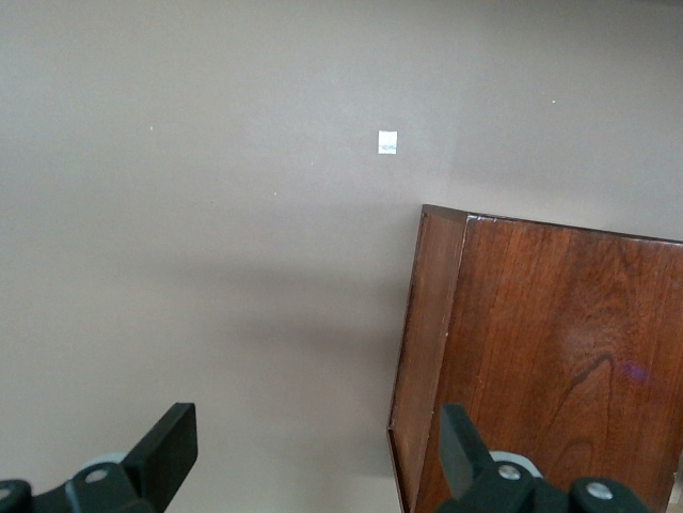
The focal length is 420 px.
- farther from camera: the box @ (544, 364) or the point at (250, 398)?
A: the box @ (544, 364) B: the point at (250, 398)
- B
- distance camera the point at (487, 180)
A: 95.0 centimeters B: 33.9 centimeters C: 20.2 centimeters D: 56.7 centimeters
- D
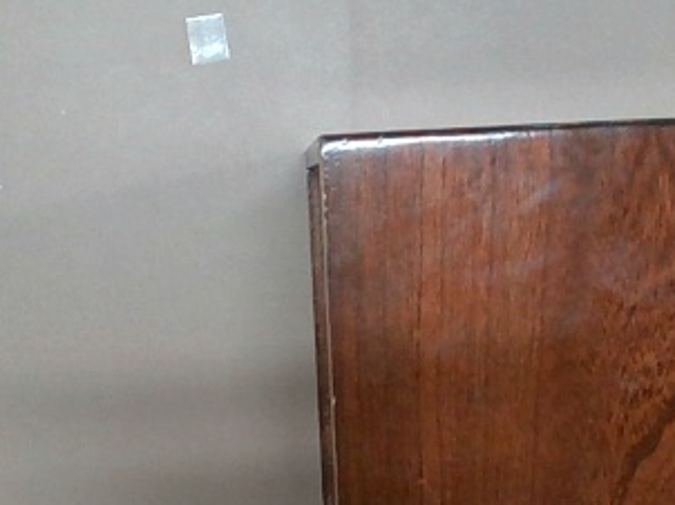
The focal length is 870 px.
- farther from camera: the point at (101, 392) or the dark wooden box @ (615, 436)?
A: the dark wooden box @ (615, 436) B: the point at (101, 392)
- B
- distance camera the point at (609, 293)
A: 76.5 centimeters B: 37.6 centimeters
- B
